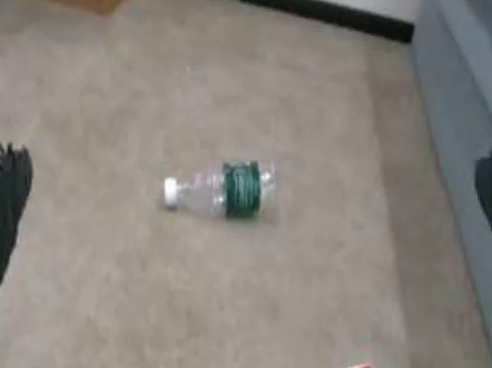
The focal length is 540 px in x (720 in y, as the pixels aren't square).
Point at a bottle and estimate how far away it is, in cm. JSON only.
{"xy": [237, 189], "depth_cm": 82.7}
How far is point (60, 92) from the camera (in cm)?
106.3
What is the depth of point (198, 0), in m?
1.582
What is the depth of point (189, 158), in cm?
96.2
